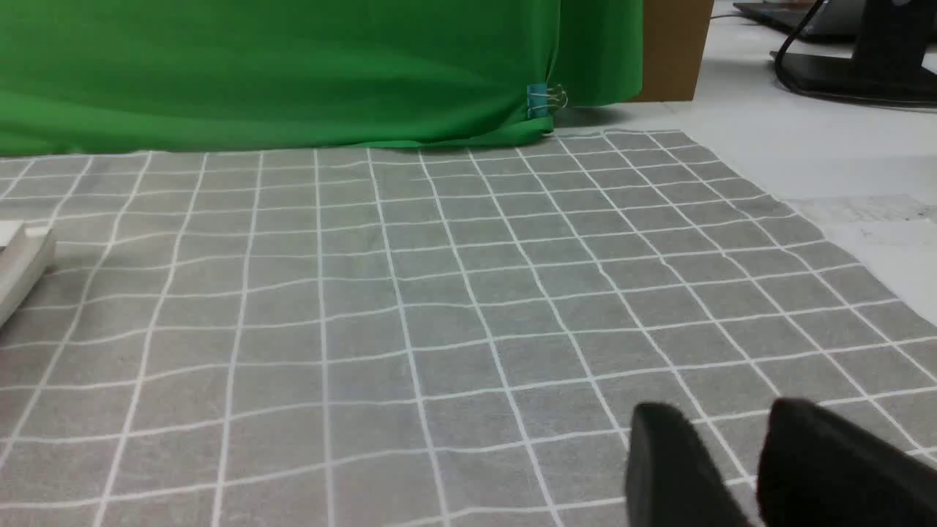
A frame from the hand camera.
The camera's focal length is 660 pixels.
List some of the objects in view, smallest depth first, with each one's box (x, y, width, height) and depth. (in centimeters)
- gray grid cloth: [0, 131, 937, 396]; 37.3 cm
- green cloth: [0, 0, 641, 155]; 55.0 cm
- brown cardboard box: [630, 0, 84, 102]; 69.2 cm
- black monitor stand: [783, 0, 154, 105]; 76.0 cm

